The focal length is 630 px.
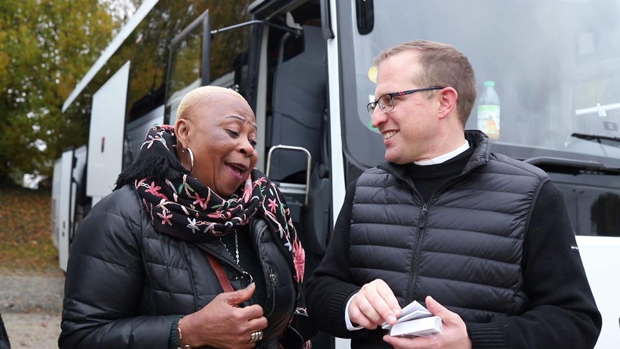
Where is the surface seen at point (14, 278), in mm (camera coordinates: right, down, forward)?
(-5066, 1788, 10812)

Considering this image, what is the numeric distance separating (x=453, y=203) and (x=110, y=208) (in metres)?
1.11

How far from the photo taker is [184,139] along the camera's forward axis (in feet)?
7.29

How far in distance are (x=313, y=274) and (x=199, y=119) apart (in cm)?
69

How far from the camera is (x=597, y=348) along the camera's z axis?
2371 mm

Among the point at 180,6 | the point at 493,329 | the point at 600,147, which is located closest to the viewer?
the point at 493,329

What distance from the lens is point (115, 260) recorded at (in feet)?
6.60

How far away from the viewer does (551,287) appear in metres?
1.79

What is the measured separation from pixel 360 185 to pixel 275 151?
1.59 m

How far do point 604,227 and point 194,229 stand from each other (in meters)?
1.69

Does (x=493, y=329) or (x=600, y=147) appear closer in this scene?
(x=493, y=329)

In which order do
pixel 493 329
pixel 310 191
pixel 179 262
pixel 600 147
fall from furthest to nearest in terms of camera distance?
pixel 310 191
pixel 600 147
pixel 179 262
pixel 493 329

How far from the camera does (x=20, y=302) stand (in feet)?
29.1

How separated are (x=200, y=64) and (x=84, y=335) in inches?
95.3

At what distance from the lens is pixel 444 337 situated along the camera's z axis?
1696mm

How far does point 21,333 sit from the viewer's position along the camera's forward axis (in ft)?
23.3

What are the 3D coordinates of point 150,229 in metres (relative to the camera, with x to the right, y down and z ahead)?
(-0.52, 0.18, 2.06)

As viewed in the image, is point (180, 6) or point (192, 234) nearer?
point (192, 234)

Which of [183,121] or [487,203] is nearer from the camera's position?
[487,203]

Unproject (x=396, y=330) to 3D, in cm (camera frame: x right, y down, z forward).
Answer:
(24, 43, 172)

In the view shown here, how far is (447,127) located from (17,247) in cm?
1449

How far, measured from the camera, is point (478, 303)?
1.86 m

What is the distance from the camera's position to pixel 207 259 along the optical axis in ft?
6.97
